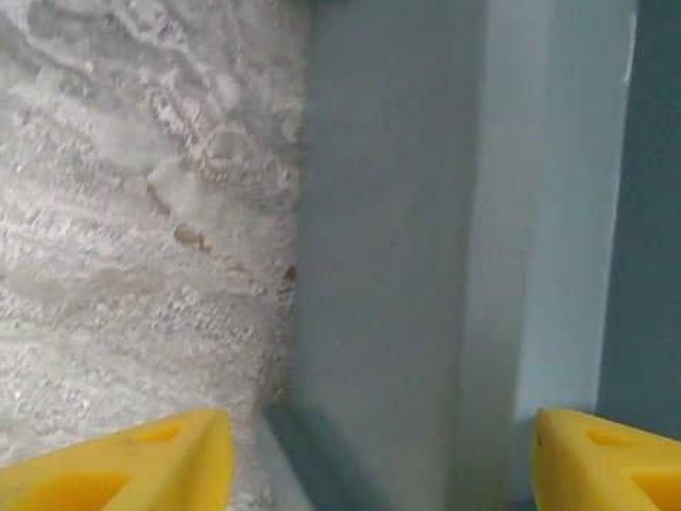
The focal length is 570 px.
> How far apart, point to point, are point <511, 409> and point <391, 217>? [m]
0.042 metres
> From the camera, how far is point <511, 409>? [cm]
7.0 centimetres
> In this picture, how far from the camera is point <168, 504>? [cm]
7.1 centimetres
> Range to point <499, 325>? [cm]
6.8 centimetres
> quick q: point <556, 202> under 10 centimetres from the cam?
Nope
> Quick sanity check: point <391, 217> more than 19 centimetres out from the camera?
Nope
